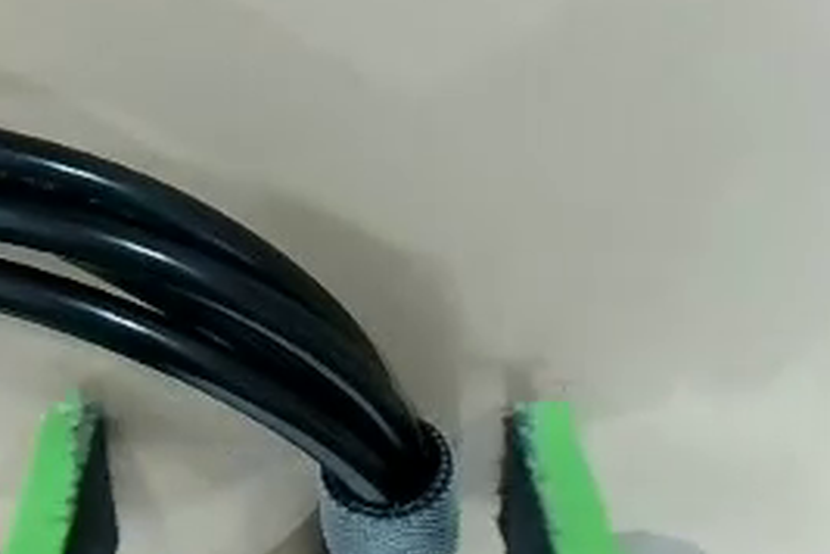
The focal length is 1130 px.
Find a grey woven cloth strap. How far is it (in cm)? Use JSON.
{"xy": [390, 530], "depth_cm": 13.5}
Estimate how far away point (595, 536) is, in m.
0.121
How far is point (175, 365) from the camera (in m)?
0.127
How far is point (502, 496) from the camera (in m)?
0.154
